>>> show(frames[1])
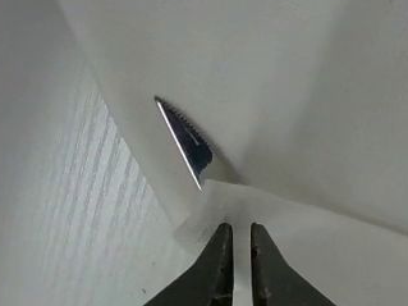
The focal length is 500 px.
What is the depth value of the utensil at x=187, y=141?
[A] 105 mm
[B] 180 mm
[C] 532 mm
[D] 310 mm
B

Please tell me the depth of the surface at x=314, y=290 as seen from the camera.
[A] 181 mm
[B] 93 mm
B

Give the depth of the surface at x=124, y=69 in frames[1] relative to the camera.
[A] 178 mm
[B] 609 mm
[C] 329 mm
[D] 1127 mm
A

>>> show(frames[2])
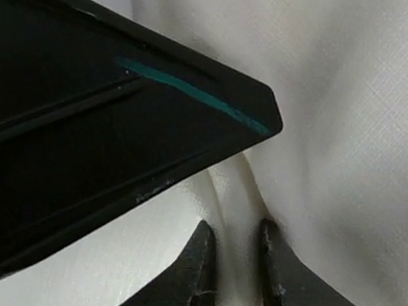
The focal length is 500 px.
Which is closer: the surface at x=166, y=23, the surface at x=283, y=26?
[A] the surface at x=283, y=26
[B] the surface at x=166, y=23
A

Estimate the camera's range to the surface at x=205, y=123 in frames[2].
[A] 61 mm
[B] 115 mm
B

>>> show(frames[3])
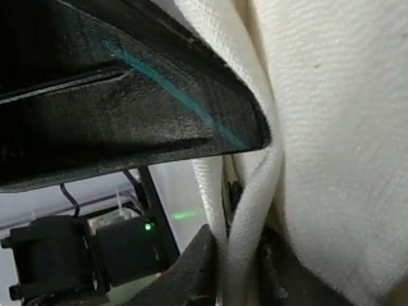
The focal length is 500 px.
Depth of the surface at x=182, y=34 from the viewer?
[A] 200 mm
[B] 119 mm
B

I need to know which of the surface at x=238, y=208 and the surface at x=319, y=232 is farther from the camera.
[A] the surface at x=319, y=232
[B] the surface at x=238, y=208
B

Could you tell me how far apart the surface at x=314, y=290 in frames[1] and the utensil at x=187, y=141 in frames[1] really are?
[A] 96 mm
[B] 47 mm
A

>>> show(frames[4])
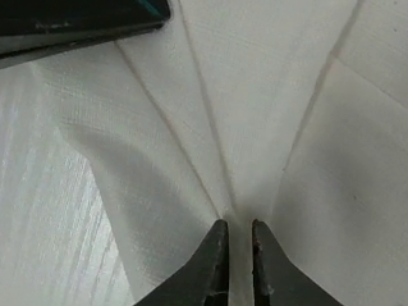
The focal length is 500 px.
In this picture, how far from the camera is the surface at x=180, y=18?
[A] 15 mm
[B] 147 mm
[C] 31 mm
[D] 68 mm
B

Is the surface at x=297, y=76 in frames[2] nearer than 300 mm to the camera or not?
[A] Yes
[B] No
A

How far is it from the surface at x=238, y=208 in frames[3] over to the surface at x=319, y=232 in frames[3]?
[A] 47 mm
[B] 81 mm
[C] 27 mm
C

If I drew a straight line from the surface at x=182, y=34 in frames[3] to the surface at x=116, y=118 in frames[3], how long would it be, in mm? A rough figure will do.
27 mm

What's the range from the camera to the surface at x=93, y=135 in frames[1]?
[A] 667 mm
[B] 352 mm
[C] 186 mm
C

